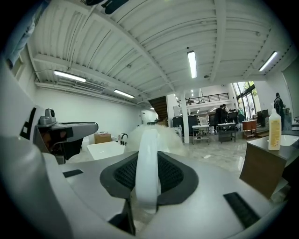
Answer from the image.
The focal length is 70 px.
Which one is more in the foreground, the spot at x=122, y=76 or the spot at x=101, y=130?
the spot at x=122, y=76
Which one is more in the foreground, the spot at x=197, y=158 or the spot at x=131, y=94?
the spot at x=197, y=158
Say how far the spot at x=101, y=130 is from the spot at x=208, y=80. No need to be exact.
approximately 6.1 m
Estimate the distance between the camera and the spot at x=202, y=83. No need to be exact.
approximately 2.8 m
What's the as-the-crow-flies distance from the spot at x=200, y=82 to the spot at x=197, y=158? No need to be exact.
approximately 3.4 m
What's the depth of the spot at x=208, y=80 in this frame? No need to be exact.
approximately 2.6 m
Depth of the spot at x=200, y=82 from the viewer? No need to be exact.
approximately 2.9 m
